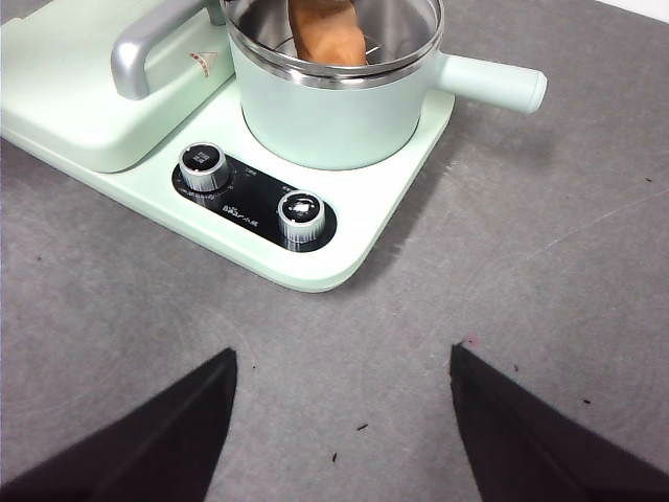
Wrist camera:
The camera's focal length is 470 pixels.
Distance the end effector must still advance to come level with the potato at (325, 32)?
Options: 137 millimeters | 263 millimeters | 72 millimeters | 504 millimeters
263 millimeters
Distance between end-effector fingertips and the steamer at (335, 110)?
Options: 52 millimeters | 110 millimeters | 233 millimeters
233 millimeters
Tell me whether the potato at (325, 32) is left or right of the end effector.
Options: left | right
left
